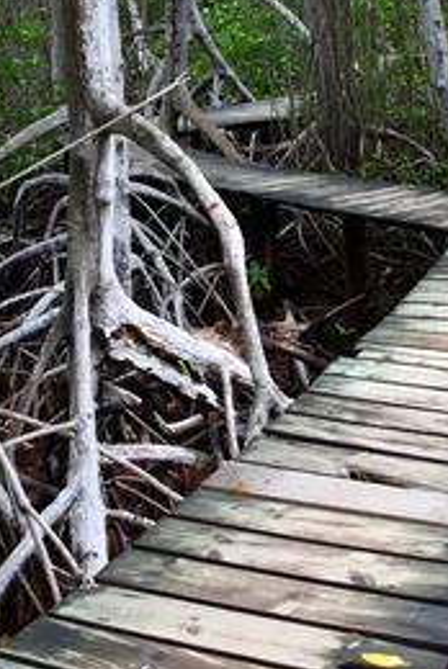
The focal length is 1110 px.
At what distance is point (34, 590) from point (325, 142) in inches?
126

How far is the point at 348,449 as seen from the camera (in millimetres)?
2370

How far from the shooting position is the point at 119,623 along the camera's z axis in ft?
5.94

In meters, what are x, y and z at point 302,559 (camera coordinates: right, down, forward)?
(0.13, 0.38, 1.95)

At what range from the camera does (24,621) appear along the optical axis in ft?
9.15

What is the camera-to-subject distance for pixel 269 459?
2.36 m

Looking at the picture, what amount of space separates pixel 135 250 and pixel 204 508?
86.2 inches

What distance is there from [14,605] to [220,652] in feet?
4.14

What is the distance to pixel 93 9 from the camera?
271 cm

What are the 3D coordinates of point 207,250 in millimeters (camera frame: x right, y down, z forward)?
(-75, -378, 4988)

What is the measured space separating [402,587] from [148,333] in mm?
1406

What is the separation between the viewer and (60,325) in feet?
10.1

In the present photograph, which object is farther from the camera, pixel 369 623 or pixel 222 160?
pixel 222 160

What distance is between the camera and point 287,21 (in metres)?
6.11

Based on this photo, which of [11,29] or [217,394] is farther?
[11,29]

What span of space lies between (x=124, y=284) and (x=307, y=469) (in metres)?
1.29

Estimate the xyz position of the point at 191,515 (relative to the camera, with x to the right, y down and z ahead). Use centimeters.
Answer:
(-6, 33, 214)

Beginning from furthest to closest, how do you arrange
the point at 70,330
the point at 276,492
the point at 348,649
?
the point at 70,330, the point at 276,492, the point at 348,649

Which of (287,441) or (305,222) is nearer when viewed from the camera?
(287,441)

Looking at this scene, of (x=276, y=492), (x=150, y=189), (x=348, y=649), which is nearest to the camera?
(x=348, y=649)

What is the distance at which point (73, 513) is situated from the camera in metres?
2.57

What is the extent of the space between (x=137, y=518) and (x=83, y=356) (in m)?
0.41

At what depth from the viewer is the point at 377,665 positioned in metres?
1.63
